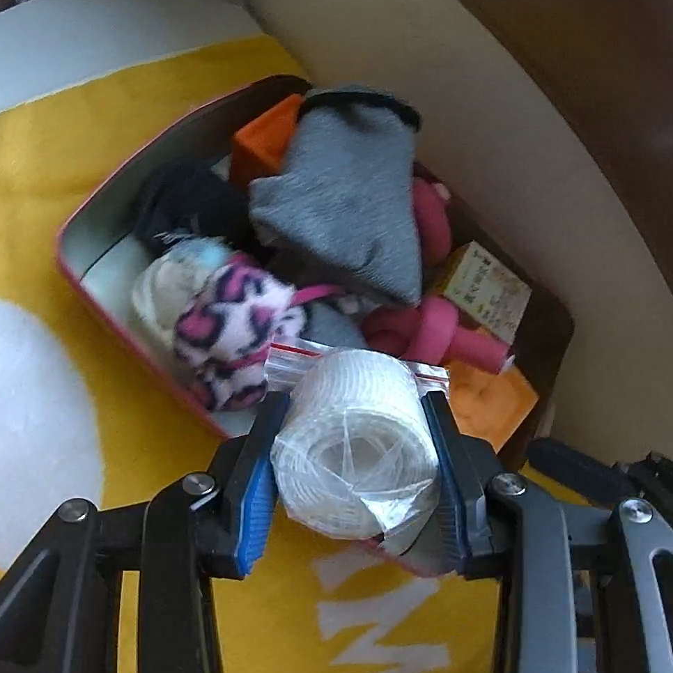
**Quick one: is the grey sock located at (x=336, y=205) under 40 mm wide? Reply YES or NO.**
NO

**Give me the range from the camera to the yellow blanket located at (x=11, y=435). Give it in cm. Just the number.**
16.3

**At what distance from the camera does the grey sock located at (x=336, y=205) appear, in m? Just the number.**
0.176

